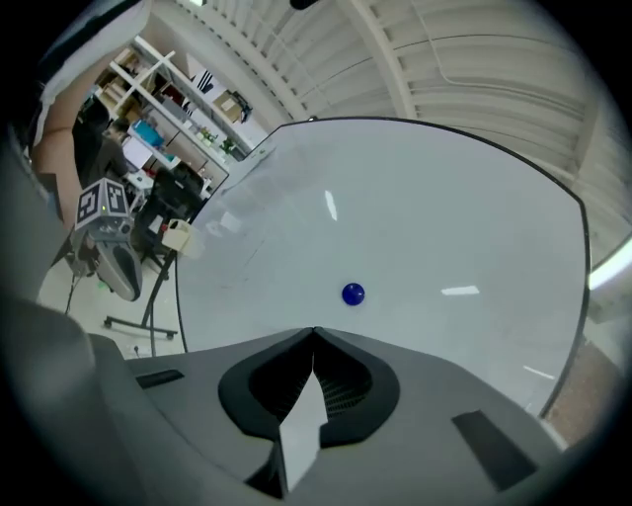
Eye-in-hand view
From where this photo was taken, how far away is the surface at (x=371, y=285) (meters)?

0.197 m

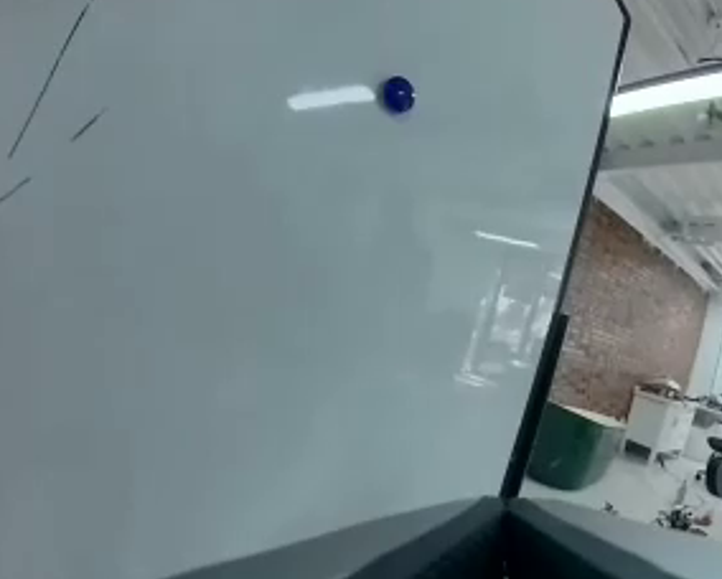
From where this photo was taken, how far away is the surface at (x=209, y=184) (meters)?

0.271 m

